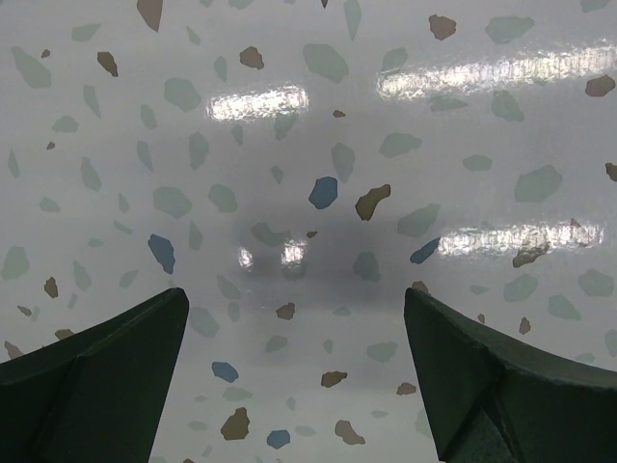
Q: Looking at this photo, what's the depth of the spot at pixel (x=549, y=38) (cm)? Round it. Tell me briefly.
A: 14 cm, roughly.
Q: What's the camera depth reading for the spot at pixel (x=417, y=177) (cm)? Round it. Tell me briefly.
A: 16 cm, roughly.
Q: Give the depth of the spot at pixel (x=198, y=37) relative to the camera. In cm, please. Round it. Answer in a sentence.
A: Its depth is about 16 cm.
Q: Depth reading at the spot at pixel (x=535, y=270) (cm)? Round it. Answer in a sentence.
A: I'd estimate 17 cm.
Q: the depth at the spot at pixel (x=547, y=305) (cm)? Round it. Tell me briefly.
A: Roughly 17 cm.
